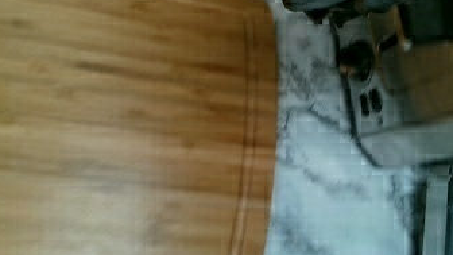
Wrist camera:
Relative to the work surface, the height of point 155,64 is 0.7 inches.
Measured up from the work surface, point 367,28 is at 2.8 inches.
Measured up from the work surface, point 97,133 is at 0.7 inches.
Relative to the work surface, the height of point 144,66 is 0.7 inches.
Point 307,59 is 0.0 inches above the work surface.
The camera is 12.6 inches above the work surface.
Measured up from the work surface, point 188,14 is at 0.7 inches.
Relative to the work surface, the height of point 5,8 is 0.6 inches.
